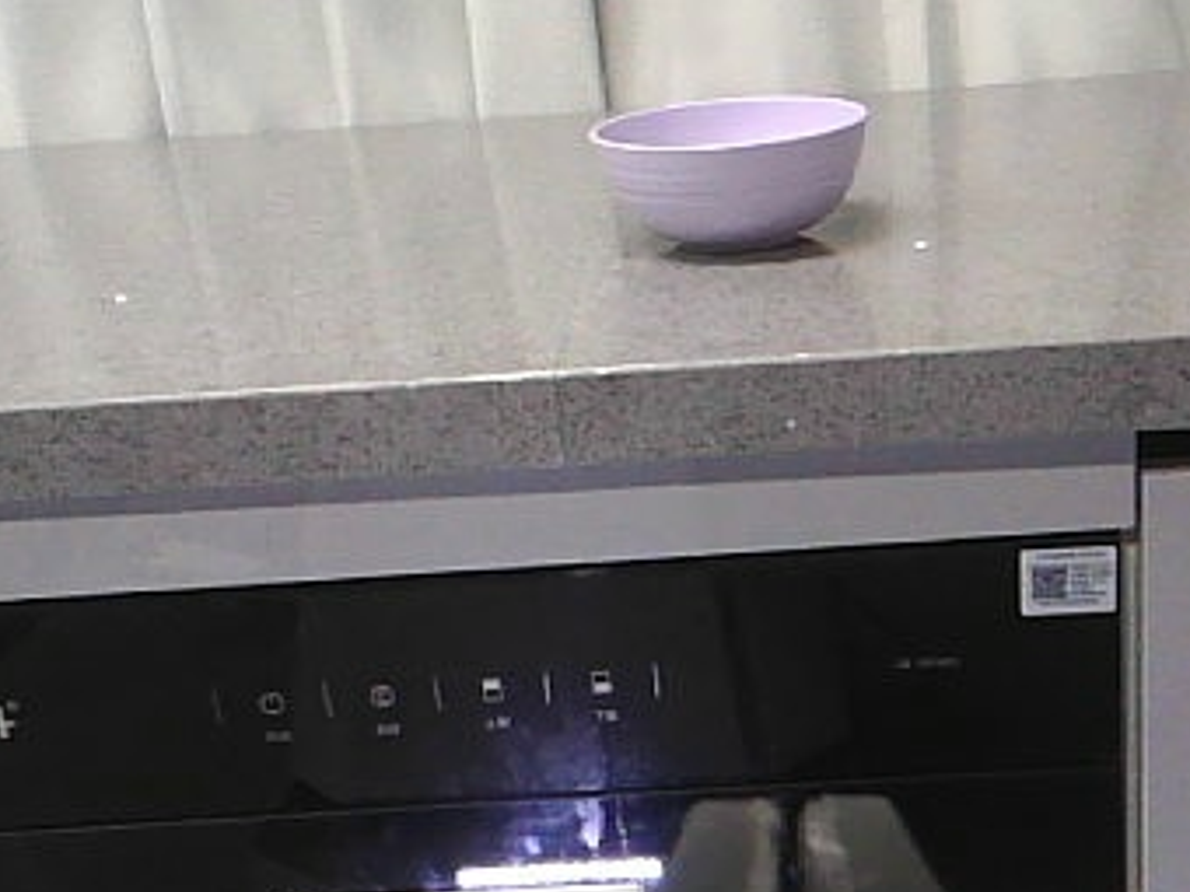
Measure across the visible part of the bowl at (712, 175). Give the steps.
Actual span ≈ 11.2 cm
Edge pixels: (610, 182), (854, 167)
Span in pixels = √((854 − 610)² + (182 − 167)²) = 244 px
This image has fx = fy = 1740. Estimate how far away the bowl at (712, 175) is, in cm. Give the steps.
Depth = focal length × actual span ÷ span in pixels = 1740 × 11.2 ÷ 244 = 79.9 cm
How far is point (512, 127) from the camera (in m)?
1.216
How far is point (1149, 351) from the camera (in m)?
0.653
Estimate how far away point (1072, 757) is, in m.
0.745
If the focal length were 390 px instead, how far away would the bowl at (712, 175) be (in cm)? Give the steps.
Depth = focal length × actual span ÷ span in pixels = 390 × 11.2 ÷ 244 = 17.9 cm
